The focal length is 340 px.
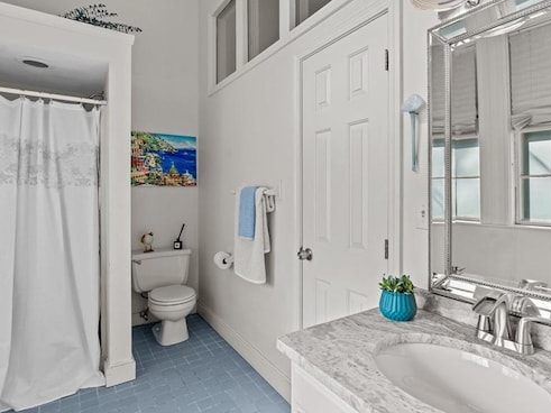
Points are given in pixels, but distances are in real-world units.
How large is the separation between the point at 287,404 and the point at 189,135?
2.57 m

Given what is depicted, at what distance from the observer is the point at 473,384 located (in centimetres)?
89

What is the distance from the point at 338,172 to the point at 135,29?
2.33 meters

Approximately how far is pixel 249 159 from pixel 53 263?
1429mm

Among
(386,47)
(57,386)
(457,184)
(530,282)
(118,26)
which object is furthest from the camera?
(118,26)

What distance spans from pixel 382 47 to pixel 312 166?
71cm

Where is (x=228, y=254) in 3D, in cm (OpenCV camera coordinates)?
(-37, 38, 280)

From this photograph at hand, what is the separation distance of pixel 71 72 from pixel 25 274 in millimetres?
1389

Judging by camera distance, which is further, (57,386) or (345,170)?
(57,386)

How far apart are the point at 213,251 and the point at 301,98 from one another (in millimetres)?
1781

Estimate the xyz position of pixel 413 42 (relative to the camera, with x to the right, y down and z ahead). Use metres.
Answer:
(0.54, -0.64, 1.29)

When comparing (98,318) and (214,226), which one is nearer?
(98,318)

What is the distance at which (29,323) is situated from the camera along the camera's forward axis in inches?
90.1

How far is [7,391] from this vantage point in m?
2.21

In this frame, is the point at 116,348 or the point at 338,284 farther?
the point at 116,348

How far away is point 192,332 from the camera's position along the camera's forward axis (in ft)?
10.4

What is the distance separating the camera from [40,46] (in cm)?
215

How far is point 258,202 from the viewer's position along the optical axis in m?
2.27

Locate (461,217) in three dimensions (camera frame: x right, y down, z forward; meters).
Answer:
(0.66, 0.04, 1.15)

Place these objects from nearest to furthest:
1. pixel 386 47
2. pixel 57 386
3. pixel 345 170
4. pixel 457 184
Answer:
pixel 457 184, pixel 386 47, pixel 345 170, pixel 57 386

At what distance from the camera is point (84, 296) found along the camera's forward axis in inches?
93.9

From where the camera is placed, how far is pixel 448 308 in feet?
3.75

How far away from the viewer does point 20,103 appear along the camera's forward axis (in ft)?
7.27
